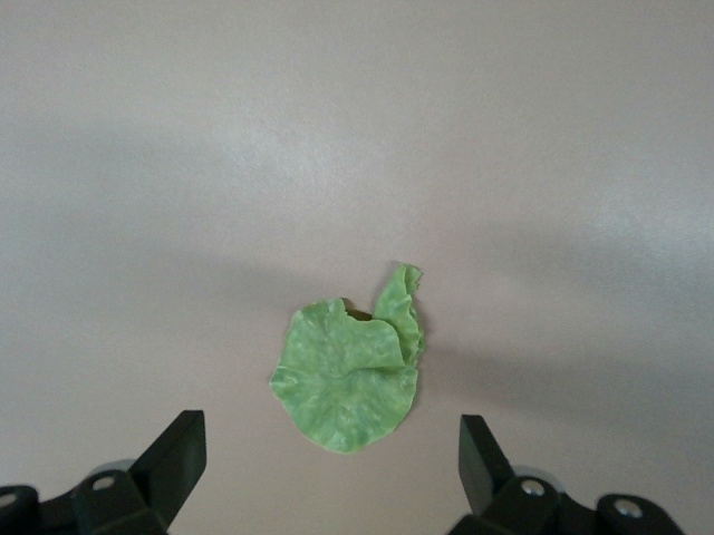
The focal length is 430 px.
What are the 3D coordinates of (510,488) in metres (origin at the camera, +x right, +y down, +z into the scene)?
(0.037, 0.053, 0.105)

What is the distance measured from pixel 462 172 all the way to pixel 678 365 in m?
0.187

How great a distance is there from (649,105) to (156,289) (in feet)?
1.180

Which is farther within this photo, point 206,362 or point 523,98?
point 206,362

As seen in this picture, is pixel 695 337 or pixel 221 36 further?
pixel 221 36

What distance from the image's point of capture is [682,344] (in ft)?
0.898

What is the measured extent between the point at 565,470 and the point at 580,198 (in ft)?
0.616

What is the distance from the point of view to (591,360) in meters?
0.285

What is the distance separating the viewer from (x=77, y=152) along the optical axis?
0.330 m

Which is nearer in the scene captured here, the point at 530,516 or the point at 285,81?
the point at 530,516

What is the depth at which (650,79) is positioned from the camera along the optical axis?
254 mm

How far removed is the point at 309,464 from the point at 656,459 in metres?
0.244

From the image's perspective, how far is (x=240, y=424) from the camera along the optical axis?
34.1cm

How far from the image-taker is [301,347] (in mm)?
316

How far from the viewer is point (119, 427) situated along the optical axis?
362mm

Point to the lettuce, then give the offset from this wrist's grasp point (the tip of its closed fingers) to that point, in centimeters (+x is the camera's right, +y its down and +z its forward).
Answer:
[353,372], offset (0.5, 1.0, 14.7)

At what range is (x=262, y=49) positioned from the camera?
0.959 feet

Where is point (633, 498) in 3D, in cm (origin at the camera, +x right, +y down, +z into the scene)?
(6.2, 5.2, 9.8)
